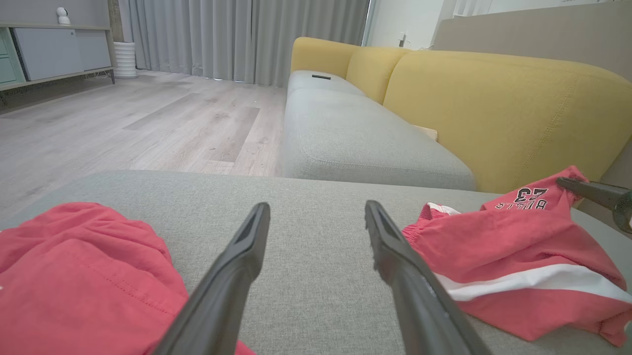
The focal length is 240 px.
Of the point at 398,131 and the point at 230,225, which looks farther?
the point at 398,131

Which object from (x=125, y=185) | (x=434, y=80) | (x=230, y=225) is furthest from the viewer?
(x=434, y=80)

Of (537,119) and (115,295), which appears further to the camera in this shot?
(537,119)

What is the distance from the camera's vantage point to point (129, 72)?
8.519 ft

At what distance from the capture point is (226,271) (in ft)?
0.231

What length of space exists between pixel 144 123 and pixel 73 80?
1.545 meters

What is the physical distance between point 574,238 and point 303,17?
3.752 meters

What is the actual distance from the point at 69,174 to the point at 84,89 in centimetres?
170.1

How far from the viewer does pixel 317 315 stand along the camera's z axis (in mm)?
210

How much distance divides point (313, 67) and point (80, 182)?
8.782 feet

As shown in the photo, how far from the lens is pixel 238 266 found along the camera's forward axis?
0.242ft

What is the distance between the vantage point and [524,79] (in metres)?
0.656

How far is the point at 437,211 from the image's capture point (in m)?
0.301

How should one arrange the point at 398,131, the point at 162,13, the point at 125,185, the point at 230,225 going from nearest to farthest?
the point at 230,225 < the point at 125,185 < the point at 398,131 < the point at 162,13

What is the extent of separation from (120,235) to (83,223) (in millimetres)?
67

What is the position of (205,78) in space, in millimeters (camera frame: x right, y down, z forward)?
(-1521, -1516, 3281)

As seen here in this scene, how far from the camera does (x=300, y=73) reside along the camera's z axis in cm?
222.6

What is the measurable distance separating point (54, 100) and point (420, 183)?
8.315 feet

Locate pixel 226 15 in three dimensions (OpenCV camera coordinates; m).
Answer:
(-1.157, -2.240, 3.035)

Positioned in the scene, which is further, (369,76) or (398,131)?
(369,76)

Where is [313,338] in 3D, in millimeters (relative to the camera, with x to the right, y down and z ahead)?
(-2, 121, 192)

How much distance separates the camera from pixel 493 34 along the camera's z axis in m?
1.140

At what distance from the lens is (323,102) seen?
1097mm
